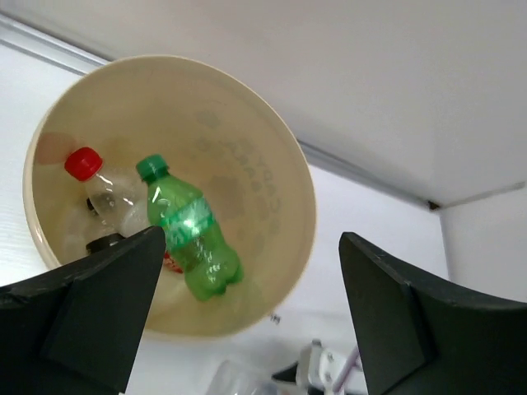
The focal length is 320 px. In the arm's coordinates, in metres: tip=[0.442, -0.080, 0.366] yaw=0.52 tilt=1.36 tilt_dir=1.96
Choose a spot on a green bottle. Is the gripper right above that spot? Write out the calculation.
Green bottle: at (178, 206)
Going straight down, the gripper lands at: (118, 308)
Offset right in the picture ≈ 0.007 m
Offset up in the picture ≈ 0.075 m
Picture right, in the arm's axes = (cos(yaw), sin(yaw)) = (cos(0.52), sin(0.52)) = (0.868, 0.497)
Picture up, in the arm's axes = (-sin(yaw), cos(yaw)) = (-0.497, 0.868)
Move = offset right × picture right + offset up × picture up = 0.007 × (0.868, 0.497) + 0.075 × (-0.497, 0.868) = (-0.031, 0.069) m
Target = tip + move = (0.442, -0.080) + (-0.031, 0.069) = (0.411, -0.011) m
Distance to move = √((-0.031)² + 0.069²) = 0.076 m
Lined up (within 0.02 m)? 0.076 ≥ 0.02, so no
